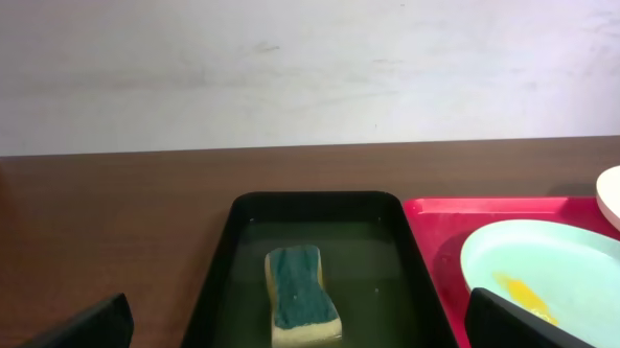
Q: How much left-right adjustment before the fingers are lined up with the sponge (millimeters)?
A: 5 to the right
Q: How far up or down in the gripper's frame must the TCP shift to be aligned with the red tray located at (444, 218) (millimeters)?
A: 142 down
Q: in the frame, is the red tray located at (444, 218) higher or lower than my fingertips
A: higher
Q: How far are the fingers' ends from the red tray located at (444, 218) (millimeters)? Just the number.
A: 363
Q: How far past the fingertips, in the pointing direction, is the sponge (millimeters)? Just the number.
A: 117
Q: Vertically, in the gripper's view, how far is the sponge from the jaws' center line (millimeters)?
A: 130 down
